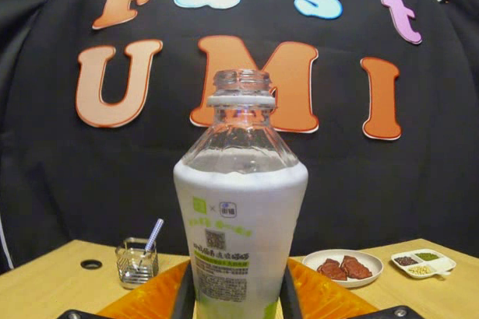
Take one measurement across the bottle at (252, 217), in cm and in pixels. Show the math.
Real size ~ 5.1 cm
Opposite edges: (178, 202), (295, 226)
Size in the image = sqrt((295 - 178)**2 + (226 - 202)**2) = 119 px
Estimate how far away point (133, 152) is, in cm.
63.9
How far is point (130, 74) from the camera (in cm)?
64.7
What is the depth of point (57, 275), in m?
0.38
